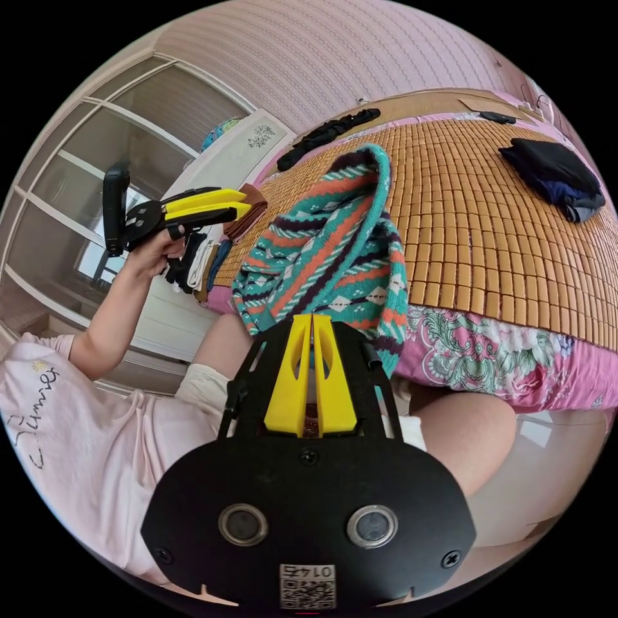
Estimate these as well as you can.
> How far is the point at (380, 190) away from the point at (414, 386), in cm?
38.5cm
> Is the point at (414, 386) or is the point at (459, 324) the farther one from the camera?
the point at (414, 386)
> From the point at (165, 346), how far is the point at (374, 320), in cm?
172.1cm
